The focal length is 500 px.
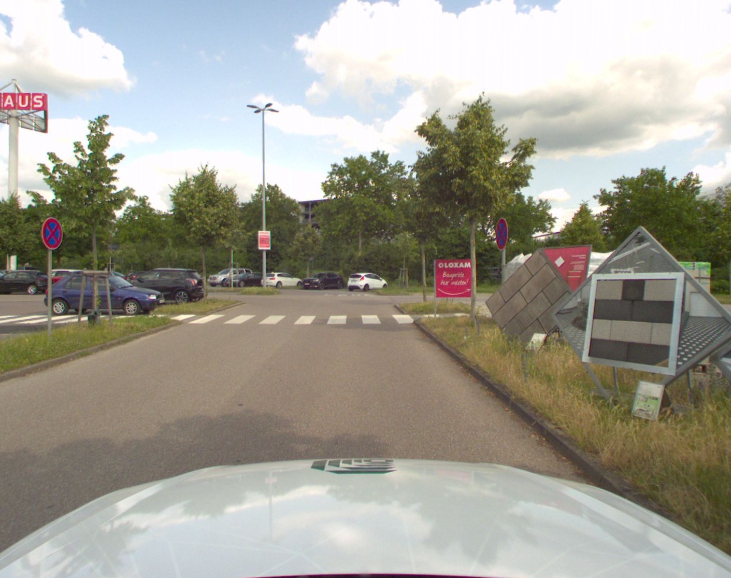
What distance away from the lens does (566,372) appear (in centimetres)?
608

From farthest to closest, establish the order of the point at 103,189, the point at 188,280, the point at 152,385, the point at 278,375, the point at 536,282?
the point at 188,280
the point at 103,189
the point at 536,282
the point at 278,375
the point at 152,385

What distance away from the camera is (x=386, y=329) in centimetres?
1276

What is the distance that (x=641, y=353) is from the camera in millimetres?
4791

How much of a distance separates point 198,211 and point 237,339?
9.49 m

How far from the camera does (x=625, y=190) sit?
42.9 meters

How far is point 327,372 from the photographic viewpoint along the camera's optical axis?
737cm

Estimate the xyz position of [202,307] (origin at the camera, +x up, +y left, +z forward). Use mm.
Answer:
(-621, 5810, 17607)

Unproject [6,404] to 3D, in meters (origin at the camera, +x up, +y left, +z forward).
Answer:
(-1.29, 4.08, 5.60)

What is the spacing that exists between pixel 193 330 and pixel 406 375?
6973mm

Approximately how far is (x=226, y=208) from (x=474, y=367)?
1436 cm

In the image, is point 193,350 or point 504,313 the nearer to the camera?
point 504,313

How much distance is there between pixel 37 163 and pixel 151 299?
6889 millimetres

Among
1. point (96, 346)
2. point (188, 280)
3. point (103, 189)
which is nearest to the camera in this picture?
point (96, 346)

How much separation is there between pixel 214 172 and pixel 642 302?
17833 mm

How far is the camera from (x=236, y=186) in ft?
66.4

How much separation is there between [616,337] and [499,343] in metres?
2.99

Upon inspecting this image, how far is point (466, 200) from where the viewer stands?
1143cm

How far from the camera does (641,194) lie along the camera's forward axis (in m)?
43.6

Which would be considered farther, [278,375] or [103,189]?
[103,189]

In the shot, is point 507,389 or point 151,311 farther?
point 151,311

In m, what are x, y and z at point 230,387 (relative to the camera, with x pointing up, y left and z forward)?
(-1.27, 1.78, 6.56)

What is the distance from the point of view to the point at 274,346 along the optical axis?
9.92 metres
